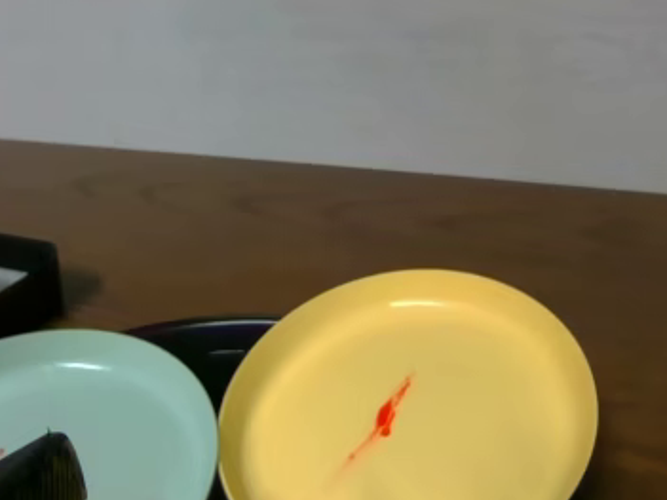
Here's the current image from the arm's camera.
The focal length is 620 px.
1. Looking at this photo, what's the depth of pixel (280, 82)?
626 mm
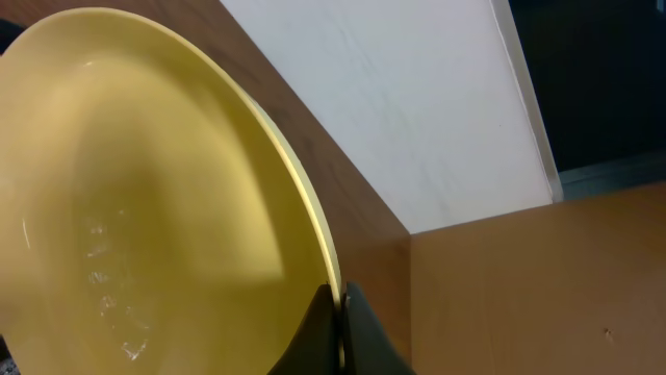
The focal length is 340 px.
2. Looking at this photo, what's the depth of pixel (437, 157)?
728 mm
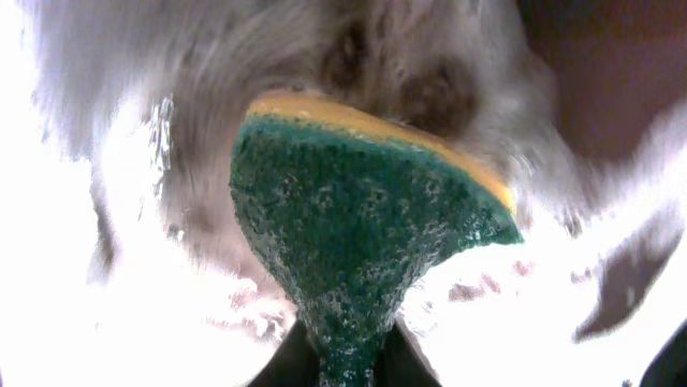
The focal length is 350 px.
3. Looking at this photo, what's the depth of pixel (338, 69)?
69 mm
